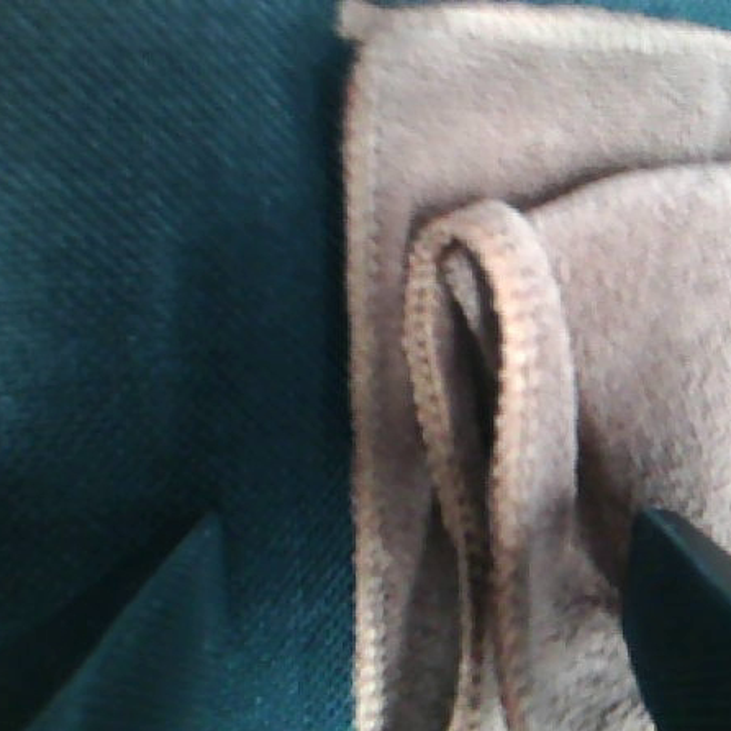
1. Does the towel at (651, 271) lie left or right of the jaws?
right
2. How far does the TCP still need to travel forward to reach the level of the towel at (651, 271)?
1.1 inches
